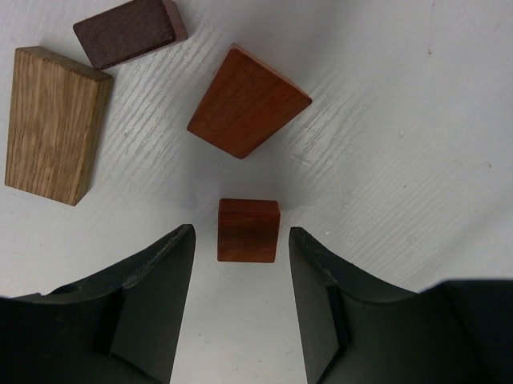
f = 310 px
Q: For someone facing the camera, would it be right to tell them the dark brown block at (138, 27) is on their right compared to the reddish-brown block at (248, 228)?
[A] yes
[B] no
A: [A]
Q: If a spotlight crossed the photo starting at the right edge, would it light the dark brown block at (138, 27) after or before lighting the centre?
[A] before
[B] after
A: [B]
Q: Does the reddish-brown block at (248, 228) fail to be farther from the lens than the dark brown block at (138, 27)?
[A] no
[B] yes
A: [A]
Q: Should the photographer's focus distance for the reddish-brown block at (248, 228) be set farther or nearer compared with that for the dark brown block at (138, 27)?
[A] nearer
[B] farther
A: [B]
